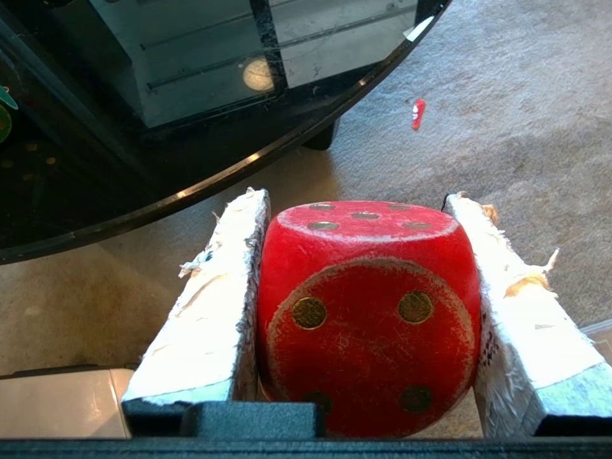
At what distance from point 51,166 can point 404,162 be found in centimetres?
58.8

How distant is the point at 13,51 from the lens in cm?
35.4

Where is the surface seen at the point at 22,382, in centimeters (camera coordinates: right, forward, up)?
(-30.1, 44.3, -16.3)

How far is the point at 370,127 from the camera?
2.598 feet

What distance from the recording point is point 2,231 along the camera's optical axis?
28.9 cm

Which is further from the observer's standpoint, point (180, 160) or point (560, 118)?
point (560, 118)

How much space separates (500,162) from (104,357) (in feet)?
2.543

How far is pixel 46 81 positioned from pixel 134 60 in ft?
0.239

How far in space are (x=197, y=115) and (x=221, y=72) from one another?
4.3 centimetres

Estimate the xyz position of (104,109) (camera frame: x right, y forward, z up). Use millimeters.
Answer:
(-155, 321, 92)

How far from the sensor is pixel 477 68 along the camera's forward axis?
0.810 meters

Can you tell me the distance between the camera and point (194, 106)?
31.2 cm

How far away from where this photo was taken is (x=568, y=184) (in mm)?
708

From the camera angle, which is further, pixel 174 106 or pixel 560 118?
pixel 560 118

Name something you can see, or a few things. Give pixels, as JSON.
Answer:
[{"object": "red die", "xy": [369, 319]}]

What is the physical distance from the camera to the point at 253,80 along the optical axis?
315mm

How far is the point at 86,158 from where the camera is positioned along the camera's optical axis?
30.6 cm
